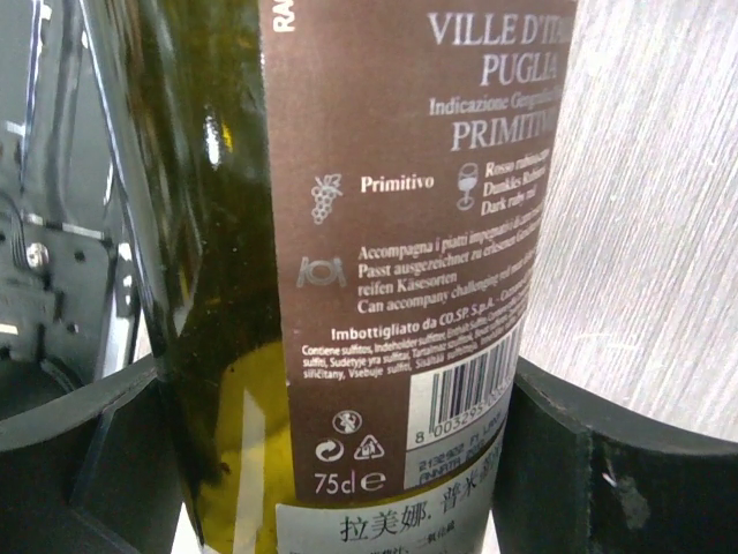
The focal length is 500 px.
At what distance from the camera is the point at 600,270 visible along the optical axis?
27.5 centimetres

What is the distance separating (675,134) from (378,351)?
0.845 ft

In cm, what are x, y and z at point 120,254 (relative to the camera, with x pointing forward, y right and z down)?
(25.4, -13.0, -1.2)

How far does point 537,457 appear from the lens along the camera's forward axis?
0.327 ft

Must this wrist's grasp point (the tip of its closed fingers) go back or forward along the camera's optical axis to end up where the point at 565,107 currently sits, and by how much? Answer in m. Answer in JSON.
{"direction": "forward", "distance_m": 0.102}

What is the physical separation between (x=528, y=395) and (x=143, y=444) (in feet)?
0.26

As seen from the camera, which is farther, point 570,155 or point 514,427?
point 570,155

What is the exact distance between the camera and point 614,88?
0.820ft

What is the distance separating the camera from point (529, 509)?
0.10 metres

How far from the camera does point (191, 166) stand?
0.06 m

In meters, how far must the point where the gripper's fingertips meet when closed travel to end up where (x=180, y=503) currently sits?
0.06

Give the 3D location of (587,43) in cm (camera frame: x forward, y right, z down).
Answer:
(24.4, 10.4, -11.2)

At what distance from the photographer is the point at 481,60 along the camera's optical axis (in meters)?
0.06

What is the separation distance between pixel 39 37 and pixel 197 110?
0.23 m

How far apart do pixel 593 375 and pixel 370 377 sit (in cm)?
26.2

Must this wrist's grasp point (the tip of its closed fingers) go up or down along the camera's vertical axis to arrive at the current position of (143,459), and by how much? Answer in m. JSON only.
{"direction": "down", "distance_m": 0.019}

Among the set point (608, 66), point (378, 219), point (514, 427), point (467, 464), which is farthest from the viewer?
point (608, 66)

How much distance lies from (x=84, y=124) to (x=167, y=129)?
21.7 centimetres

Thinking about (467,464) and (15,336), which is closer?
(467,464)

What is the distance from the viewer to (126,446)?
93 millimetres

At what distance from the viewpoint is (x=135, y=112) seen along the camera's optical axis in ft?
0.20

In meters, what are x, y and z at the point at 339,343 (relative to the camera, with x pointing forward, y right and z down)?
(0.066, -0.004, 0.009)

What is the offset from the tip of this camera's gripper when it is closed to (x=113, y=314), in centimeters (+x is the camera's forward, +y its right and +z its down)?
(11.4, -12.8, 0.0)

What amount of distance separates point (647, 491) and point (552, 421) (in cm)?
2.7

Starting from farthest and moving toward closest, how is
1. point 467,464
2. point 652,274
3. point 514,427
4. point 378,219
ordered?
point 652,274
point 514,427
point 467,464
point 378,219

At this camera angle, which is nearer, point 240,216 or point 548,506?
point 240,216

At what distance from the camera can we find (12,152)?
0.23m
